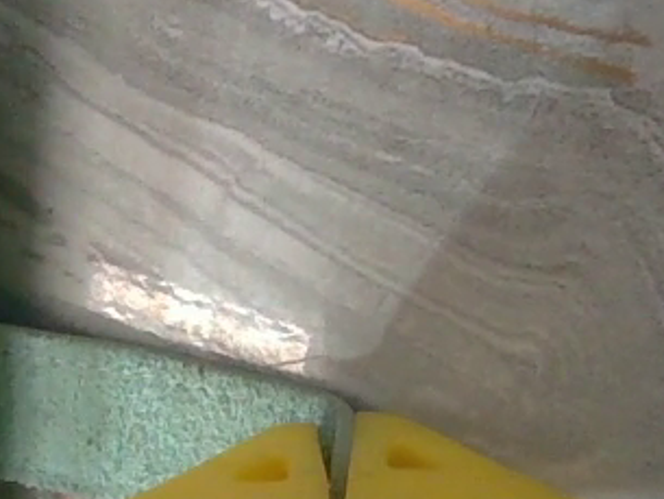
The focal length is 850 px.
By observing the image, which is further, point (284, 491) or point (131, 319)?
point (131, 319)

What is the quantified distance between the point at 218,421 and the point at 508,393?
0.034 m

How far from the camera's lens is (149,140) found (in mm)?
96

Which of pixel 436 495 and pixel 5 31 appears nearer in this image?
pixel 436 495

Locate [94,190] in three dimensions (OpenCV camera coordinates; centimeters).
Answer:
(-2.8, -0.7, 10.0)

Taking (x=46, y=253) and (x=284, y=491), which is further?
(x=46, y=253)

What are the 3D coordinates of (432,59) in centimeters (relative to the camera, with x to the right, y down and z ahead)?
(1.0, -1.9, 8.4)

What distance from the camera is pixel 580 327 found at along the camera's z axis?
0.287 feet

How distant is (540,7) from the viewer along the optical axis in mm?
79

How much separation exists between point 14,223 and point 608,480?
0.074 m

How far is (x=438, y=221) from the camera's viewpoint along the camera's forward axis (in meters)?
0.089

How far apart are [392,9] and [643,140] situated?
0.027 m

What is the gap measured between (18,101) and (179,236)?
0.084 ft

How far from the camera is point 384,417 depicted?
3.68 inches

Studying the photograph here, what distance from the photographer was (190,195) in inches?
3.79

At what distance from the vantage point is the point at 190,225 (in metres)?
0.098

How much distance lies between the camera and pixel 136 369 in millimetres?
103

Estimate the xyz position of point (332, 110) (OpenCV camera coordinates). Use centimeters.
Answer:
(0.0, -1.5, 8.8)

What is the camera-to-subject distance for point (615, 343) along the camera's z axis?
87mm

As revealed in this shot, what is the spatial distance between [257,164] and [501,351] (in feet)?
0.107
